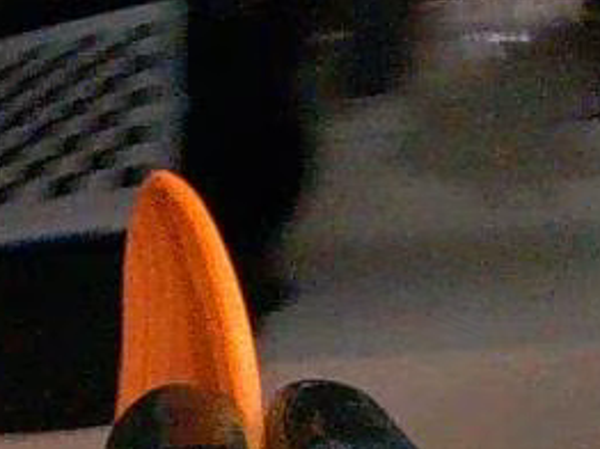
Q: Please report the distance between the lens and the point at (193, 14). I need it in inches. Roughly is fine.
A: 41 inches.
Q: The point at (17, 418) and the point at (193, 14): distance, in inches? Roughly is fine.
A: 19 inches.
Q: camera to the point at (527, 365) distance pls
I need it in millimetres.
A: 927 millimetres.
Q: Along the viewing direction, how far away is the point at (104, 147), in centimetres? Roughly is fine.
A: 88 centimetres.
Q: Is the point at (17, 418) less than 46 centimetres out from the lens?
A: No.
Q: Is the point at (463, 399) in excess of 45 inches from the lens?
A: No.
